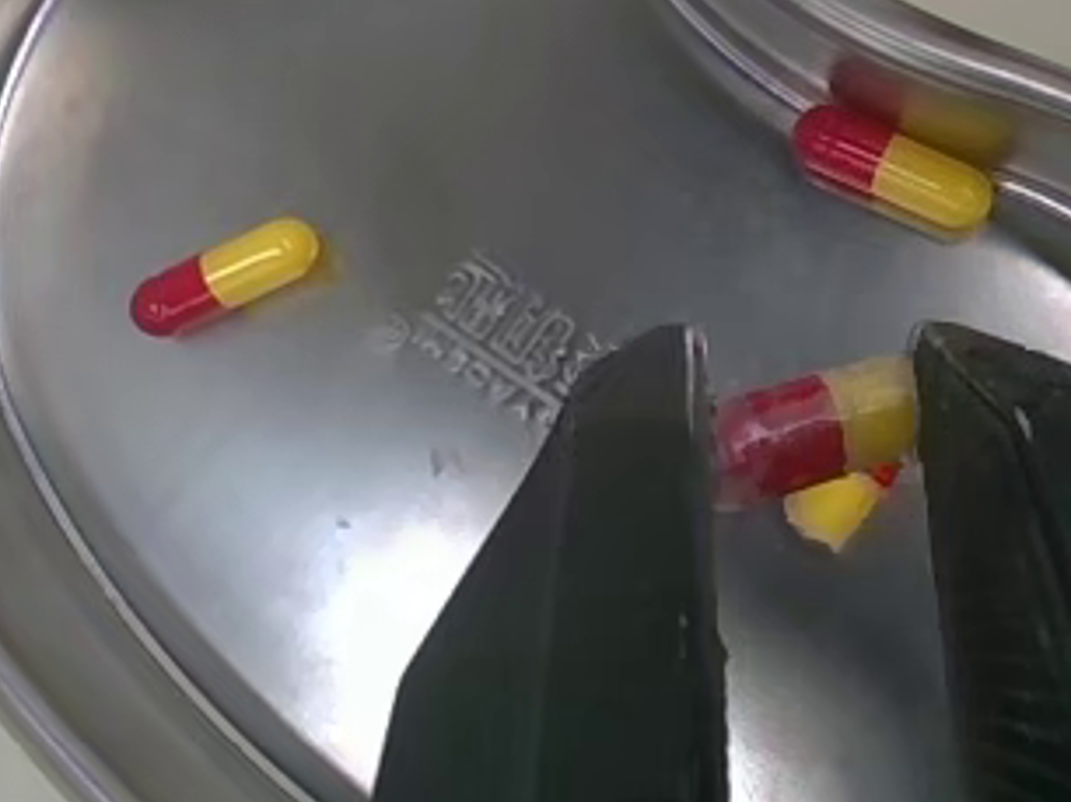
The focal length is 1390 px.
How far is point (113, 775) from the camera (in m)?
0.139
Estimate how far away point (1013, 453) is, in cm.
7.6
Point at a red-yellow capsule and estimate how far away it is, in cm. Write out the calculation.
Pixel: (264, 257)
Opposite edges: (134, 320), (315, 236)
Apparent span = √((315 - 134)² + (320 - 236)²) = 200 px
Actual span ≈ 2.3 cm
Depth = focal length · actual span / apparent span = 1390 · 2.3 / 200 = 16.0 cm
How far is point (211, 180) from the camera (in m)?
0.166
